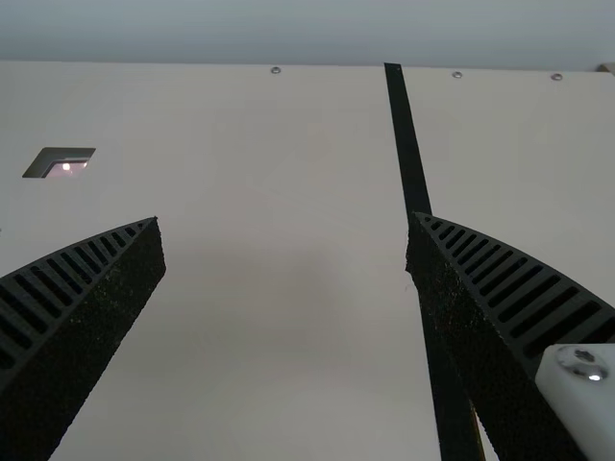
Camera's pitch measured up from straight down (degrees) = 38°
